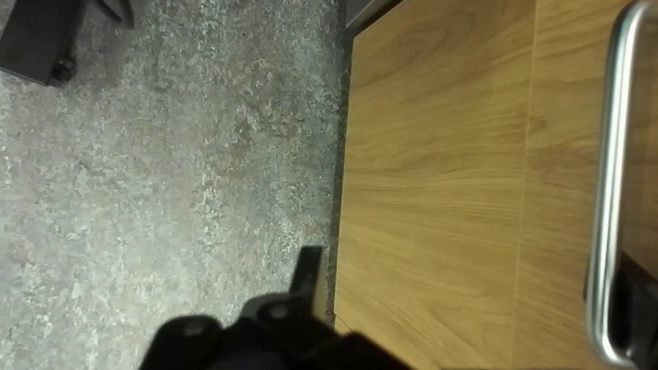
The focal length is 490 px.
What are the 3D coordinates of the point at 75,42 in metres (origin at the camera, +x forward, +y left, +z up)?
(0.781, 0.388, 0.218)

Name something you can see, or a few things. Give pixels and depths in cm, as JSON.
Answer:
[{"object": "metal handle", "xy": [611, 173], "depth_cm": 14.0}]

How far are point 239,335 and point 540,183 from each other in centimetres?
15.3

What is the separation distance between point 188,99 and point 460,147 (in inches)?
20.54

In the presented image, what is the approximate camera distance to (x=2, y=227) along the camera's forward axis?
0.77 meters

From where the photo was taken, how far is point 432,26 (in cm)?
54.7

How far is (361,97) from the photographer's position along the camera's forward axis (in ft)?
2.52

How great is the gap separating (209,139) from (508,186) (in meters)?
0.58

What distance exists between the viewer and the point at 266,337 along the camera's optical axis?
108 mm

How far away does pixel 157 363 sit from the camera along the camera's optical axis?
98mm

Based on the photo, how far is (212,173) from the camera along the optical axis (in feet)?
2.79

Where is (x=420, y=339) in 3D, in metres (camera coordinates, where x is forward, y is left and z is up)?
(0.529, -0.102, -0.171)

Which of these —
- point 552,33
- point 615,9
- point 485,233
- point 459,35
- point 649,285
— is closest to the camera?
point 649,285

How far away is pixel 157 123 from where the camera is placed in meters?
0.82

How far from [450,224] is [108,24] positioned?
631 millimetres

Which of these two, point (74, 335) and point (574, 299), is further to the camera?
point (74, 335)

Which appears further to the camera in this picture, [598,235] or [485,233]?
[485,233]

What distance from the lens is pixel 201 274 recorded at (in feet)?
2.79
